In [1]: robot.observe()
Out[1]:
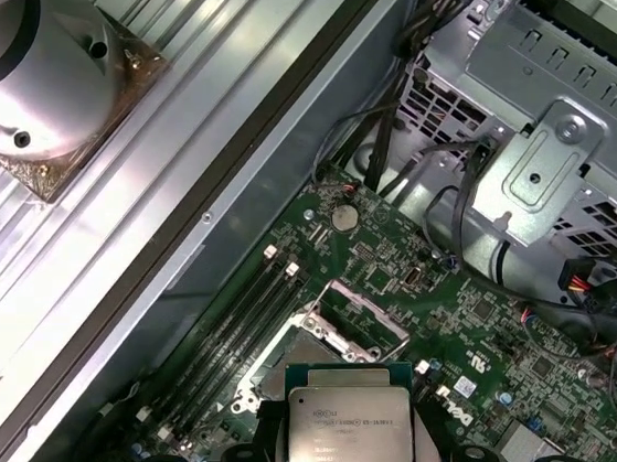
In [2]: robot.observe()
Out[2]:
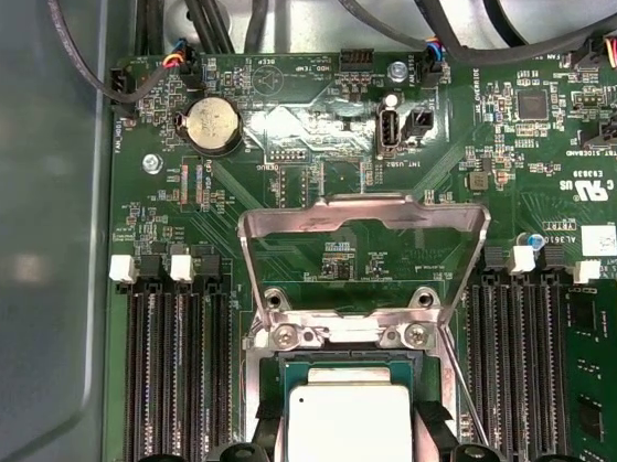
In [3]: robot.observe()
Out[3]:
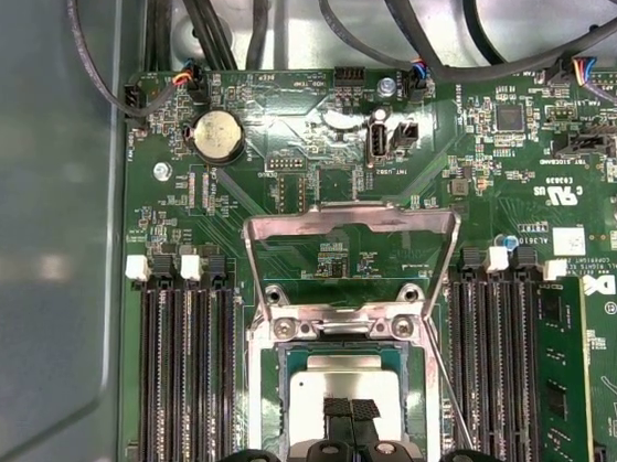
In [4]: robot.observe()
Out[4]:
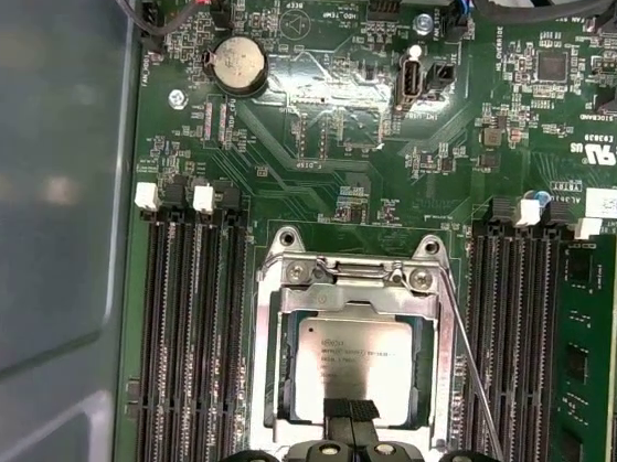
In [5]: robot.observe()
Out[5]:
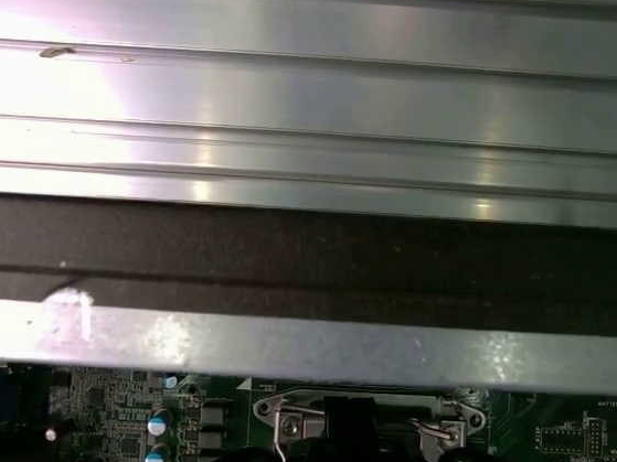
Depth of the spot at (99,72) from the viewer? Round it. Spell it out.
Twenty-three centimetres
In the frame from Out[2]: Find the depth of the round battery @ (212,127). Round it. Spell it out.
Sixteen centimetres
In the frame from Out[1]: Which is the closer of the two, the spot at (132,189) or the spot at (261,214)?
The spot at (261,214)
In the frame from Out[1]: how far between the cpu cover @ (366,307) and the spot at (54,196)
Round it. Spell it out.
Twenty-eight centimetres
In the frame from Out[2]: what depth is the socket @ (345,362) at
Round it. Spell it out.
Fifteen centimetres
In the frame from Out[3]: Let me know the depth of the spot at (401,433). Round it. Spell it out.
Seventeen centimetres
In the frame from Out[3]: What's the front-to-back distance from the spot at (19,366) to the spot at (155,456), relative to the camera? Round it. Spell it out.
Five centimetres
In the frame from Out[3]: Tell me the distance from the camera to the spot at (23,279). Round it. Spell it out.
Twelve centimetres
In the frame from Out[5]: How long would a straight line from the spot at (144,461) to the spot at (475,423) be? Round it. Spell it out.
Fifteen centimetres
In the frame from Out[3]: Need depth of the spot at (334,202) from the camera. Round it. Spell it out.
Eighteen centimetres
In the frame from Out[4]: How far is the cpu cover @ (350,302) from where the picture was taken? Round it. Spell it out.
Sixteen centimetres
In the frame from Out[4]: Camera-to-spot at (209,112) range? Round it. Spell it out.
Seventeen centimetres
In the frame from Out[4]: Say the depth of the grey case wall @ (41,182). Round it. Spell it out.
Twelve centimetres
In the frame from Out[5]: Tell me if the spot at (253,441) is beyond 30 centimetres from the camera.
No
